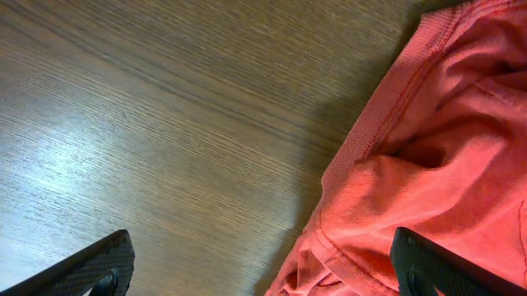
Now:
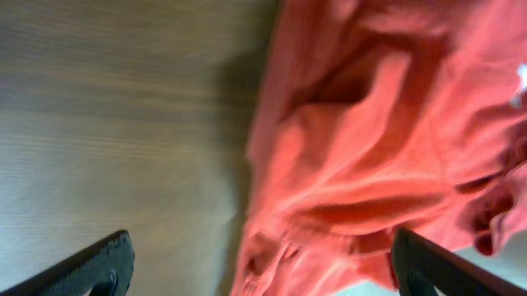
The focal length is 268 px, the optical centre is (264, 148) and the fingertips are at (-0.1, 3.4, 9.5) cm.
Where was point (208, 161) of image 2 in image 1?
[287, 174]
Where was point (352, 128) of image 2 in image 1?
[423, 189]
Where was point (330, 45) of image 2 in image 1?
[425, 111]
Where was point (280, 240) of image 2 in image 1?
[324, 264]
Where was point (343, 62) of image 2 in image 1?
[432, 130]
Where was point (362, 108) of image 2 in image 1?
[438, 175]
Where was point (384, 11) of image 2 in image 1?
[489, 95]
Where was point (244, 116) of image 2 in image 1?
[330, 148]
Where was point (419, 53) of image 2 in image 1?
[516, 143]
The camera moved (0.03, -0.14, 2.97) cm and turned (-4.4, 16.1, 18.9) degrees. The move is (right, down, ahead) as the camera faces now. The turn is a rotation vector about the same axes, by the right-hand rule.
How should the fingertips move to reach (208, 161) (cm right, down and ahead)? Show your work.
Match in image 1: (287, 174)
Lens distortion: small
Without the rotation = (287, 174) rotated by (4.4, -16.1, -18.9) degrees = (216, 157)
Disparity in x = 216 - 208 = 8 px, too small to triangulate
Depth by eye ≈ 16.1 cm
Right of the camera = (x - centre x) * depth / focal length = (208 - 264) * 16.1 / 268 = -3.4 cm
Down from the camera = (y - centre y) * depth / focal length = (161 - 148) * 16.1 / 268 = 0.8 cm
Offset = (right, down, depth) - fingertips = (-3.4, 0.8, 16.1) - (-0.1, 3.4, 9.5) = (-3.3, -2.6, 6.6) cm
Between the fingers? no
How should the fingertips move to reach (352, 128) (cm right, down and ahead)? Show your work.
Match in image 1: (423, 189)
Lens distortion: small, but there's too little parallax to triangulate reliably
Depth by eye ≈ 14.1 cm
Right of the camera = (x - centre x) * depth / focal length = (352 - 264) * 14.1 / 268 = 4.6 cm
Down from the camera = (y - centre y) * depth / focal length = (128 - 148) * 14.1 / 268 = -1.1 cm
Offset = (right, down, depth) - fingertips = (4.6, -1.1, 14.1) - (-0.1, 3.4, 9.5) = (4.7, -4.5, 4.6) cm
Between the fingers? no
